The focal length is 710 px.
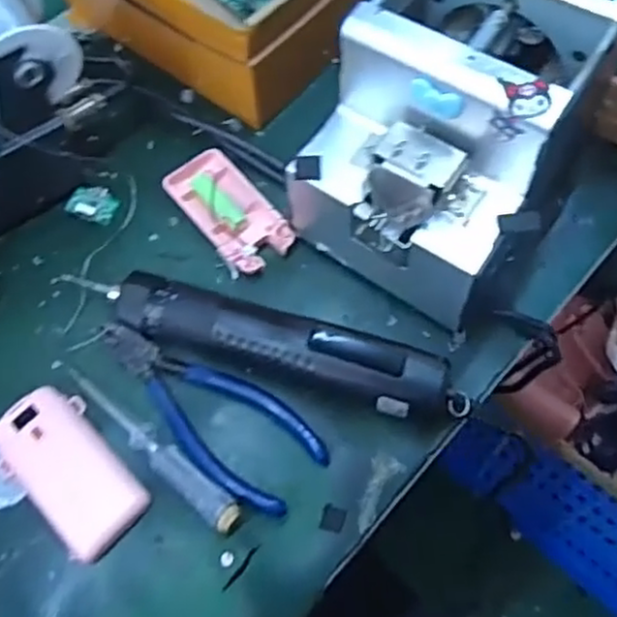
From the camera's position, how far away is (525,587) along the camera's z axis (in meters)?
1.053

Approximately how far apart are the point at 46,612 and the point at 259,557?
0.357 ft

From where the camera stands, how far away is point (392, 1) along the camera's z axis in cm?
38.0

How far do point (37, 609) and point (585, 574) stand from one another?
2.796ft

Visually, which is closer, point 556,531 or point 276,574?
point 276,574

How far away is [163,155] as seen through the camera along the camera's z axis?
495mm

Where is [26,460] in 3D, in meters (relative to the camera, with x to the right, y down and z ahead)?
(-0.154, 0.079, 0.407)

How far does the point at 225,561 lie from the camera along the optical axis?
0.392 metres

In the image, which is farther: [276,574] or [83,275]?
[83,275]

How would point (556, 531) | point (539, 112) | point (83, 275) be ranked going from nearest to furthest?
1. point (539, 112)
2. point (83, 275)
3. point (556, 531)

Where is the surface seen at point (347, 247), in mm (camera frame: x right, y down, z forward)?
(24, -40, 435)

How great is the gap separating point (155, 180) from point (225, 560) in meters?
0.241

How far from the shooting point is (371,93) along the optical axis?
40.0 cm

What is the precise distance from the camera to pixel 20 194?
45.8 cm

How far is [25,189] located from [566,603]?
92.5 centimetres

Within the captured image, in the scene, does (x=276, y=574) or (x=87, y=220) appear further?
(x=87, y=220)

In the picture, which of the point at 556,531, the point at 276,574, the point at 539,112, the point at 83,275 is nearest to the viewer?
the point at 539,112

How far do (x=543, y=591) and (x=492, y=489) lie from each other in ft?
0.467

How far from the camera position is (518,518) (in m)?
1.067

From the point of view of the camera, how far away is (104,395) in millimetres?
427

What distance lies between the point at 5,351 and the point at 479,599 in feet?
2.656

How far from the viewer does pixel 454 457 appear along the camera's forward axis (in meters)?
1.074

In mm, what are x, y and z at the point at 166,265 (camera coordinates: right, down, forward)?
(-93, -30, 462)
